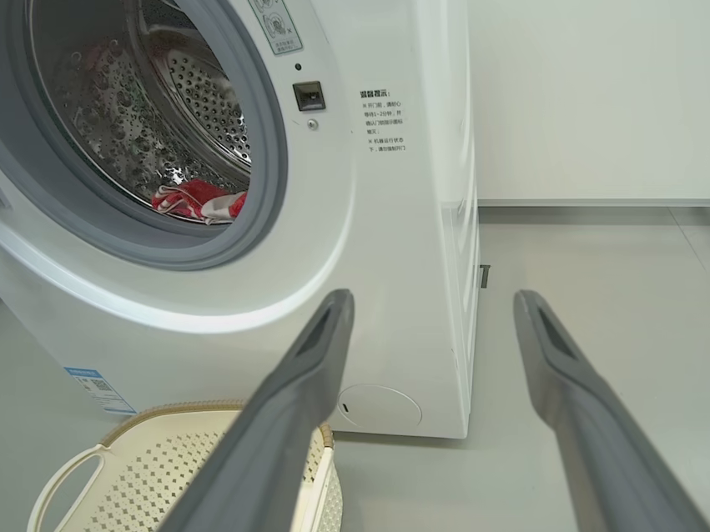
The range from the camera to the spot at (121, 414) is 670 millimeters.
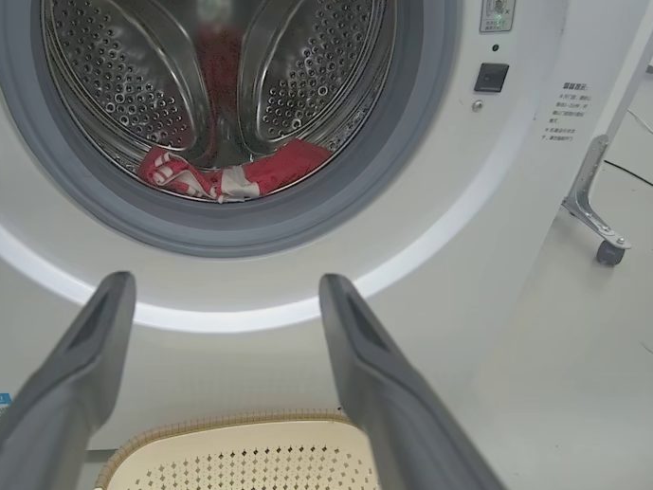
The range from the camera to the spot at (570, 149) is 388 millimeters.
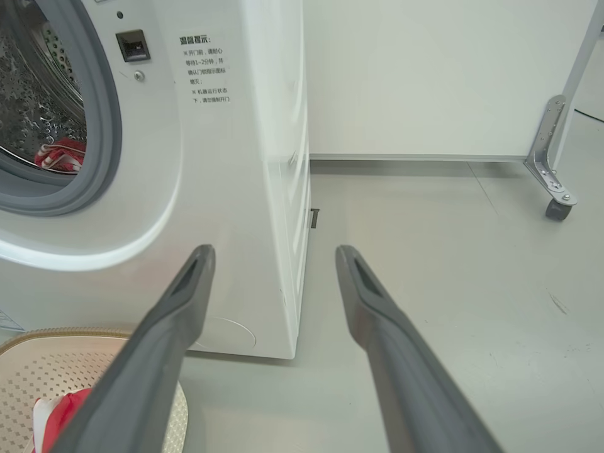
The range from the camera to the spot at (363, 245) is 693 millimeters.
